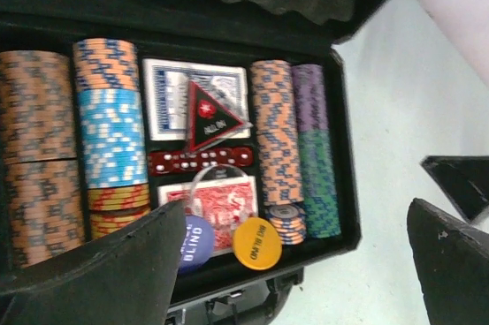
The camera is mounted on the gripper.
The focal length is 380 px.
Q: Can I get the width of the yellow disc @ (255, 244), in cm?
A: My estimate is 4.6 centimeters.
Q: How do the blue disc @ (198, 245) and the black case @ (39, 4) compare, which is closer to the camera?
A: That's the black case.
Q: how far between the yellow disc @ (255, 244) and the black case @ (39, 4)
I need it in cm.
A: Around 23.2 centimeters.
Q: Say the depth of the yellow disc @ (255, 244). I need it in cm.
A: Looks like 33.4 centimeters.
